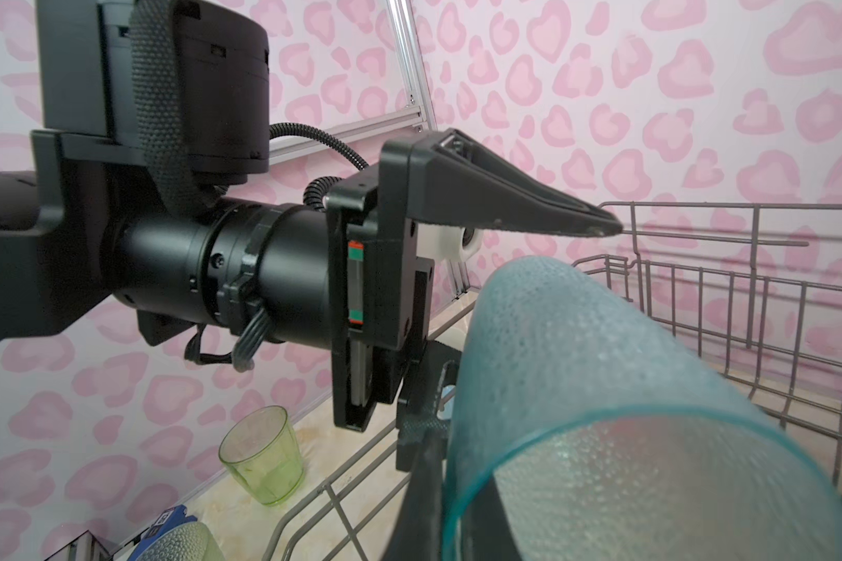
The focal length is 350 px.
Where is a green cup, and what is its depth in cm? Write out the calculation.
Location: (259, 447)
Opposite edges: (240, 421), (296, 488)
Size in the image = sqrt((296 - 240)^2 + (488 - 421)^2) = 87 px
Real size: about 11.1 cm
Distance from the camera = focal length * real size / size in the image = 350 * 11.1 / 87 = 44.7 cm
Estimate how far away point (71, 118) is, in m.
0.125
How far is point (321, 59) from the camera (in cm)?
61.4
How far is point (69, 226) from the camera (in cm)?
12.8
